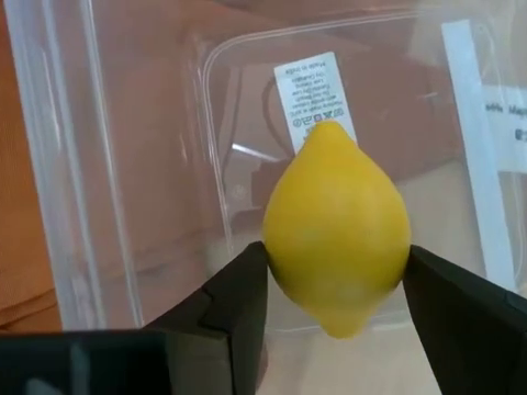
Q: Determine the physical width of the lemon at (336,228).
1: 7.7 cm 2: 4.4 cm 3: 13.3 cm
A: 2
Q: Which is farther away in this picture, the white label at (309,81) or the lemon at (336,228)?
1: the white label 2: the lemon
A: 1
